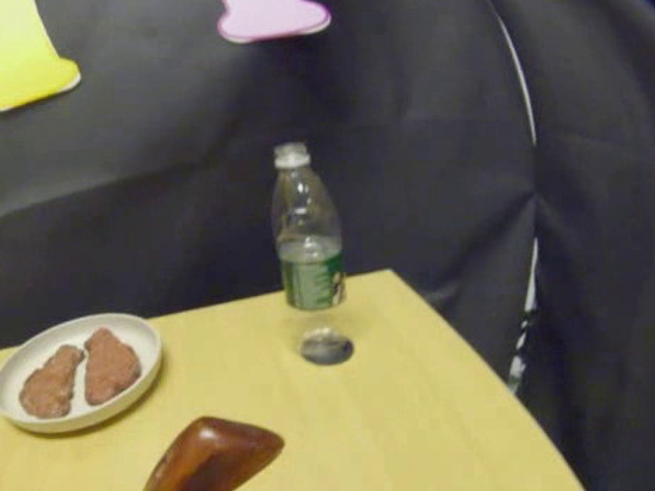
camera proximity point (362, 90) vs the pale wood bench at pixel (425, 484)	The pale wood bench at pixel (425, 484).
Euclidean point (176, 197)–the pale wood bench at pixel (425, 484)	0.506 m.
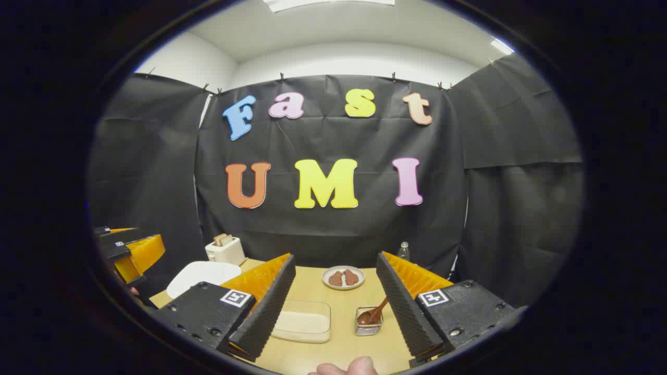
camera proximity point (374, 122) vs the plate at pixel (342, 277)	The plate at pixel (342, 277).
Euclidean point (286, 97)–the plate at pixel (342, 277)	1.238 m.
